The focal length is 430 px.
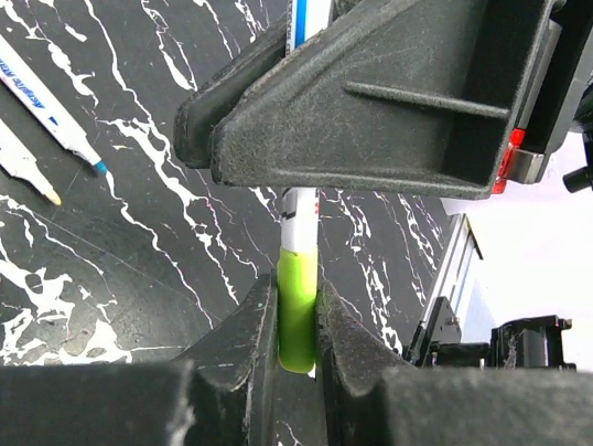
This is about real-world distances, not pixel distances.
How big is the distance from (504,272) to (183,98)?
621mm

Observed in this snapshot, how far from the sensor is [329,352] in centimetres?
9.1

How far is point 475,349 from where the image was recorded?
1.496 ft

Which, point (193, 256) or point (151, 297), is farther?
point (193, 256)

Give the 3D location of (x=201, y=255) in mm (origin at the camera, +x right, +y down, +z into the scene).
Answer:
(-59, 20, 267)

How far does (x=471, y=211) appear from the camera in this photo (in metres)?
0.683

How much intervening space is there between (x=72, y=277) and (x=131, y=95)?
4.37 inches

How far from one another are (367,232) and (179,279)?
0.771ft

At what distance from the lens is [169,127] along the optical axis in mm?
269

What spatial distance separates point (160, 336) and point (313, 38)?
0.187 metres

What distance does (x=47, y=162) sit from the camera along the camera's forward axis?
8.13 inches

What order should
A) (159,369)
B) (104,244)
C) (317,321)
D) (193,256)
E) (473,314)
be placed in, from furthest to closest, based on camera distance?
(473,314) > (193,256) > (104,244) > (317,321) > (159,369)

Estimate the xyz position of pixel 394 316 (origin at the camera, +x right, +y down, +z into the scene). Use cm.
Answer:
(10.1, 9.7, 44.5)

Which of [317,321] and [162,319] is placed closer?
[317,321]

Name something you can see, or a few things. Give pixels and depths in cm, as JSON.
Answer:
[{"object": "lime cap", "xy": [295, 283], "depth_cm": 12.1}]

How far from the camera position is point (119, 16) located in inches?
10.13

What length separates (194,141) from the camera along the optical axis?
10.0 centimetres

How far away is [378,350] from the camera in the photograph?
86mm
